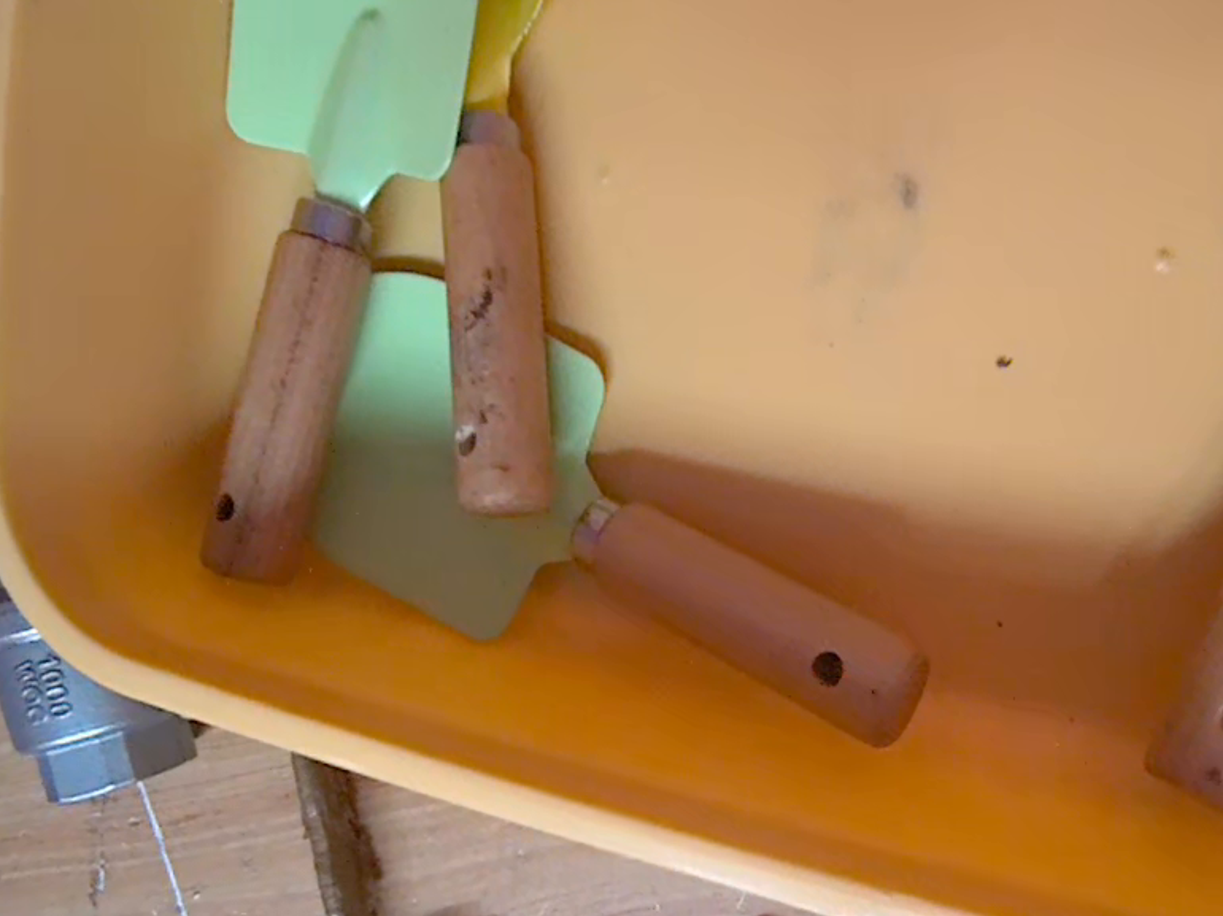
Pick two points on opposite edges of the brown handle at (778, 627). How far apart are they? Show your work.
Actual size ≈ 8.8 cm
Edges: (588, 515), (913, 708)
Apparent size = √((913 − 588)² + (708 − 515)²) = 378 px
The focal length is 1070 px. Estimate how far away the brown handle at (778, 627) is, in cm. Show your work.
Depth = focal length × actual size / apparent size = 1070 × 8.8 / 378 = 24.9 cm
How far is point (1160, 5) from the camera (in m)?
0.229
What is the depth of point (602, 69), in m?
0.259
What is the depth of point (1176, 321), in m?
0.234
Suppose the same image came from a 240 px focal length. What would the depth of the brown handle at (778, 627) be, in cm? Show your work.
Depth = focal length × actual size / apparent size = 240 × 8.8 / 378 = 5.6 cm
